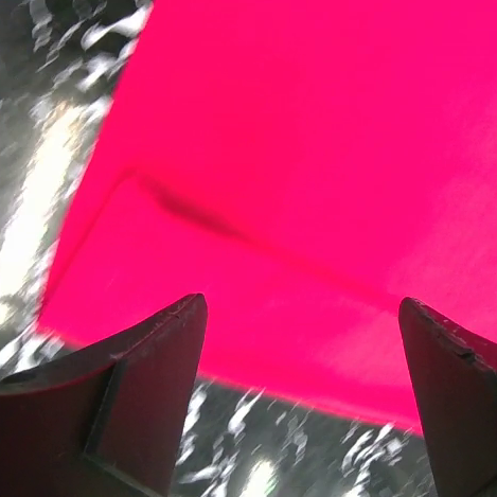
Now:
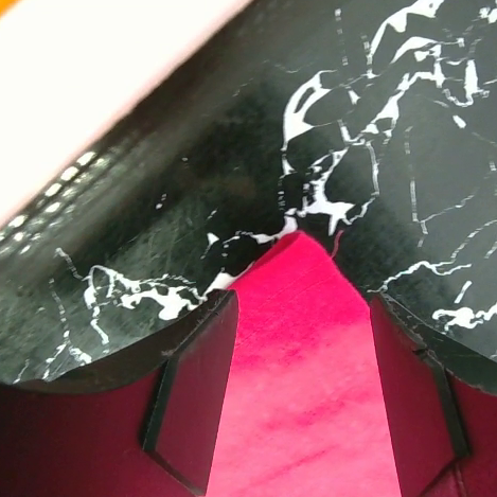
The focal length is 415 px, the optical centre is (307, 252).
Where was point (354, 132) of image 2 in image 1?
out of view
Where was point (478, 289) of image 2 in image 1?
out of view
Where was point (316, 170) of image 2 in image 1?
out of view
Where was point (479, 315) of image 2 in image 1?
out of view
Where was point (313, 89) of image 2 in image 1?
out of view
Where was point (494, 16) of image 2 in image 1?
out of view
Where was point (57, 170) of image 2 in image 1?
out of view
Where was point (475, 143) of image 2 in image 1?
out of view
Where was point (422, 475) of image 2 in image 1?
on the gripper
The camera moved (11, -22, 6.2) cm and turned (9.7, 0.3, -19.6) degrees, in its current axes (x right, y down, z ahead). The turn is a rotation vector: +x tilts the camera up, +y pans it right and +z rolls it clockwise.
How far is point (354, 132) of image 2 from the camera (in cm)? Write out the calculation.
In image 1: out of view, so can't triangulate
Depth by eye ≈ 15.9 cm
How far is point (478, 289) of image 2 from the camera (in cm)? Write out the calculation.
In image 1: out of view, so can't triangulate
Depth by eye ≈ 18.8 cm
